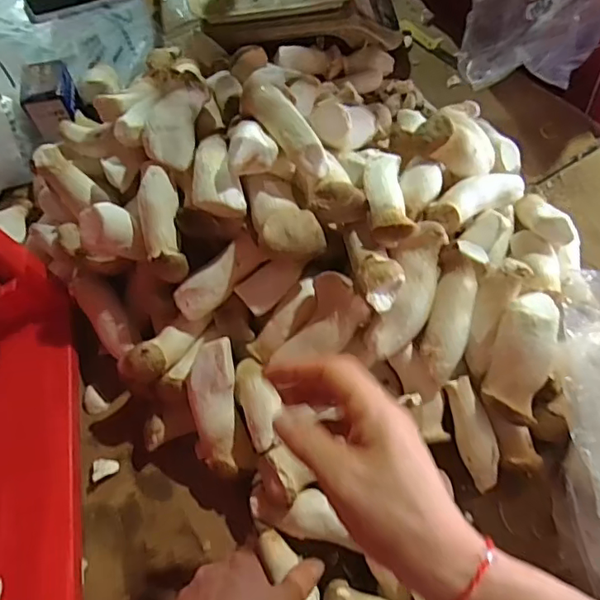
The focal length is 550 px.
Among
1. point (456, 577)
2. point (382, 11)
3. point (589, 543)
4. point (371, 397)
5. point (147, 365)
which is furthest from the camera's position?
point (382, 11)

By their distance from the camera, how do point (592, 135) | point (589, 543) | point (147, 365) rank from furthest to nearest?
point (592, 135)
point (147, 365)
point (589, 543)

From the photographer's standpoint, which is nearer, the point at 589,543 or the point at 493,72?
the point at 589,543

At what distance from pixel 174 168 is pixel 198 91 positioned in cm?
8.7

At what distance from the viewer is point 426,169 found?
0.478 m

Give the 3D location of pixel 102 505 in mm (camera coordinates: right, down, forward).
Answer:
(-172, 178, 476)

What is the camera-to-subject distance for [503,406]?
43.6 centimetres

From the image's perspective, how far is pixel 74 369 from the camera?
0.520 m

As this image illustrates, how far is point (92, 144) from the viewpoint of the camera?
1.763 ft

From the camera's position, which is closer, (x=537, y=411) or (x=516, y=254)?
(x=537, y=411)

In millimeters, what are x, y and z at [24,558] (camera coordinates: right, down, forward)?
(-218, 205, 435)

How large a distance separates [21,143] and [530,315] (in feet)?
1.809

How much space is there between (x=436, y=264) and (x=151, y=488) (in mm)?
313

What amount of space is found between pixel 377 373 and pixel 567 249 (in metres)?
0.211

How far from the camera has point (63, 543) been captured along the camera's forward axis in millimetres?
438

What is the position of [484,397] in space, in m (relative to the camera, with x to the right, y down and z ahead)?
(0.150, 0.079, 0.447)

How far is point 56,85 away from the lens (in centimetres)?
60.8

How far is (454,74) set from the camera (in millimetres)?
714

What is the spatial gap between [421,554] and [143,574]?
0.956 feet

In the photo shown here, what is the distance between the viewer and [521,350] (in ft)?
1.393

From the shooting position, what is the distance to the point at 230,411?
46.1 centimetres

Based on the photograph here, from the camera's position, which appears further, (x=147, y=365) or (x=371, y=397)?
(x=147, y=365)

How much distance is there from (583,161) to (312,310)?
1.275 ft
